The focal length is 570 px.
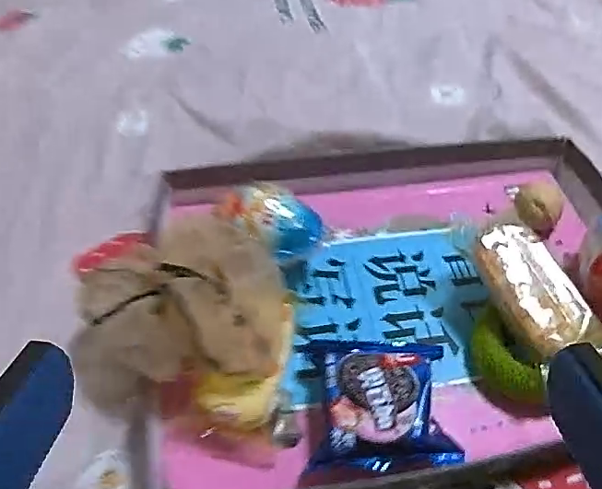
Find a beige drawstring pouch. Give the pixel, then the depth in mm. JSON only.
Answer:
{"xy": [186, 319], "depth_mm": 249}

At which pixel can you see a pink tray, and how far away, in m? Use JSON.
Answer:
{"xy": [596, 186], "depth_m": 0.368}

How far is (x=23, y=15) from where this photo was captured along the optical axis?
25.60 inches

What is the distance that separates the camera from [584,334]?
0.265 metres

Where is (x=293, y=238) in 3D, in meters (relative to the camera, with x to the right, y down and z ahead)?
(-0.004, -0.004, 0.321)

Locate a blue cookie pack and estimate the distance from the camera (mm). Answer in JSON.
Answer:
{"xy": [381, 409], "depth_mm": 255}

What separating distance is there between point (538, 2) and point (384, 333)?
0.551 meters

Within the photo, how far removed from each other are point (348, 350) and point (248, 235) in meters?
0.076

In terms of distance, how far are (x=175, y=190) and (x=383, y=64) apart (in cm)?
24.9

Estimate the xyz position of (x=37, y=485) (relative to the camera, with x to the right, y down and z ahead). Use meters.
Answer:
(-0.130, 0.123, 0.243)

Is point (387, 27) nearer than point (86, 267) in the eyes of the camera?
No

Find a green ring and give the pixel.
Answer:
(494, 366)

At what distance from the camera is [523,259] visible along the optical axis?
28.9 cm

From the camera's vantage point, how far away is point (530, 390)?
26.6 centimetres

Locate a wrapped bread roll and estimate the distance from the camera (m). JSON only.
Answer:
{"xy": [529, 296], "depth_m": 0.277}

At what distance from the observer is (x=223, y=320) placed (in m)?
0.248

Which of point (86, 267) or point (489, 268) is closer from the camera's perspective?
point (489, 268)

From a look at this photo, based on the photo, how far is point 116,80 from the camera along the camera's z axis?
50.7 cm

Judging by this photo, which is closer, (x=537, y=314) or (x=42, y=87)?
(x=537, y=314)

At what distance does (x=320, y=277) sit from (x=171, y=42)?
35.0cm

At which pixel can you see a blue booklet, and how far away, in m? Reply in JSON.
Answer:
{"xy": [389, 288], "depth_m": 0.338}

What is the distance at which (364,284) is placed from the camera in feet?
1.125

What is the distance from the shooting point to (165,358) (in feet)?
0.834
